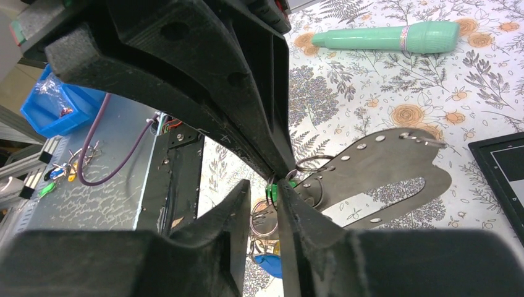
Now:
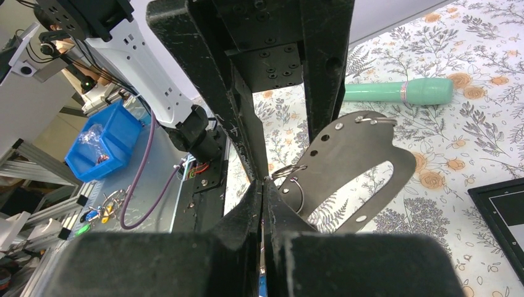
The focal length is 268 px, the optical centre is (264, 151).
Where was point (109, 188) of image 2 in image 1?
[75, 144]
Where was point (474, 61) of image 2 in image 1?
[483, 5]
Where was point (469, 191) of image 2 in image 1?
[469, 145]
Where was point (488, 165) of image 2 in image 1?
[490, 118]
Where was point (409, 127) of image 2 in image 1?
[406, 78]
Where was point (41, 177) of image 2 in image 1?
[4, 135]
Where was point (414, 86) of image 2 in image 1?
[416, 33]
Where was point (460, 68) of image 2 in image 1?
[466, 13]
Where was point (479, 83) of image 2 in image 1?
[487, 30]
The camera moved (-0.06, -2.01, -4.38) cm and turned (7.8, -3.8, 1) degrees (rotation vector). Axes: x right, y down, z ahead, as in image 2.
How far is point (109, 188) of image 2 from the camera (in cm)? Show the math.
Match in image 1: (75, 144)
Lens distortion: small
Corrected for the turn = (75, 144) rotated by (-7.8, 3.8, -1) degrees = (100, 183)
Shift in x = 100 - 109 = -9 px, too small to triangulate
Depth by eye ≈ 78.0 cm
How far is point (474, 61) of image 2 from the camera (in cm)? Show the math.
Match in image 1: (483, 5)
Lens distortion: small
Corrected for the turn = (483, 5) rotated by (-7.8, 3.8, -1) degrees = (496, 39)
Shift in x = 496 - 474 = 22 px
Pixels from centre = 496 - 264 = 232 px
Depth = (focal length × move right - pixels from centre × move ahead) / shift = (268 × (-0.06) - 232 × (-4.38)) / 22 = (-16.08 - (-1016.16)) / 22 = 1000.08 / 22 = 45.5 cm
